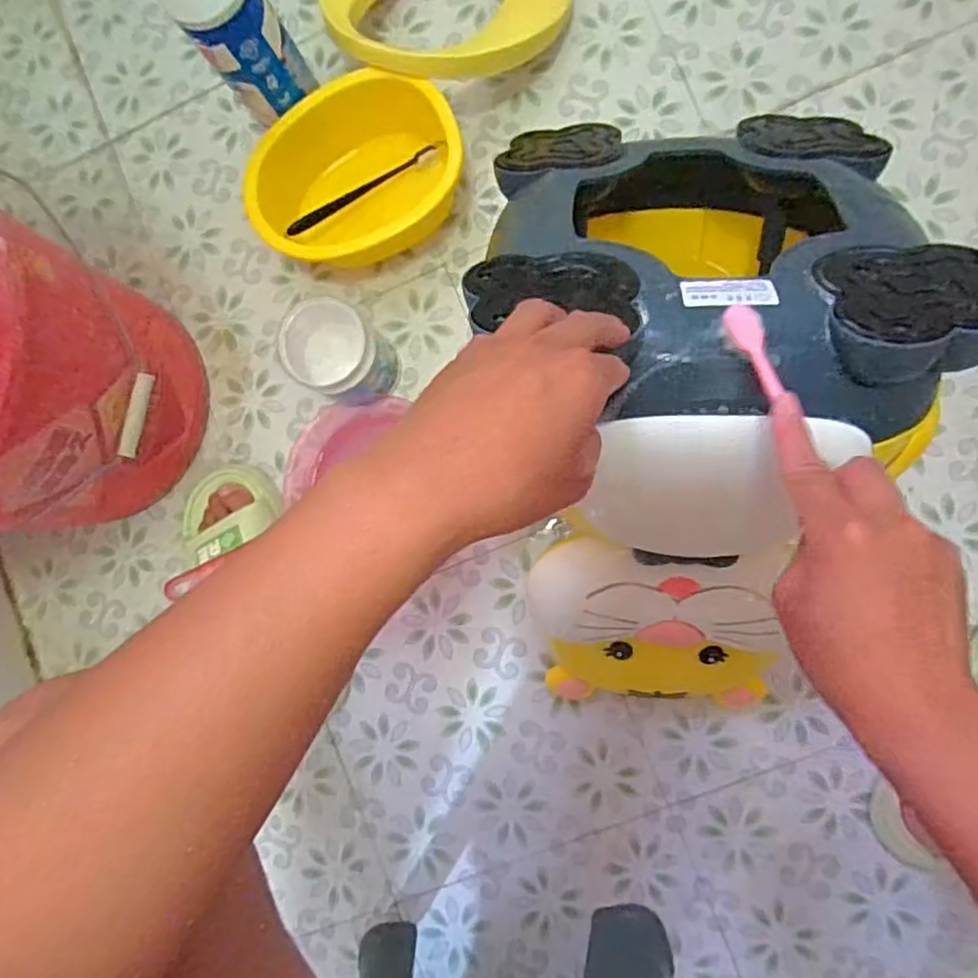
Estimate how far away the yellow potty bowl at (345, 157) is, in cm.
67.1
